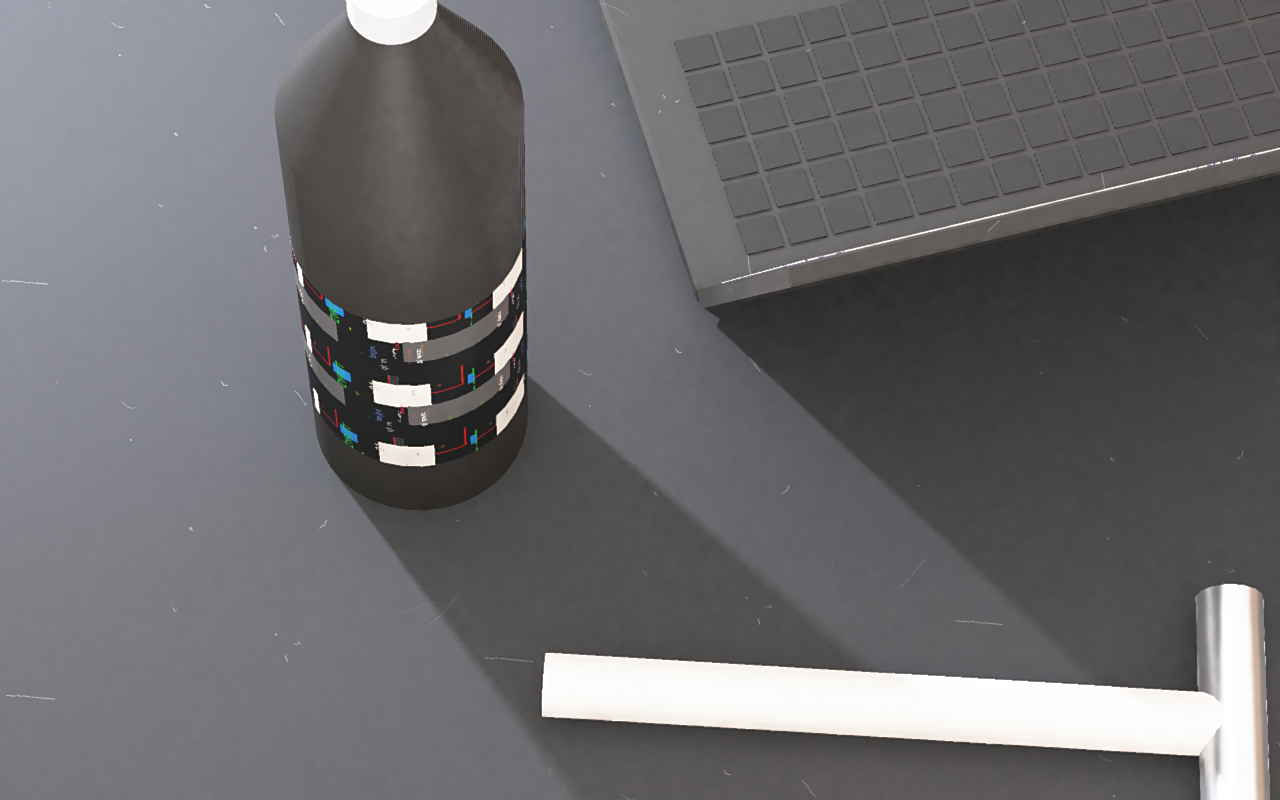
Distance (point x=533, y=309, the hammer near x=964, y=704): 0.26 meters.
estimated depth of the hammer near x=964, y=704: 1.32 meters.
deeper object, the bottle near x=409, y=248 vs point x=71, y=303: Point x=71, y=303.
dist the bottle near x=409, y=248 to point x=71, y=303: 0.28 meters.
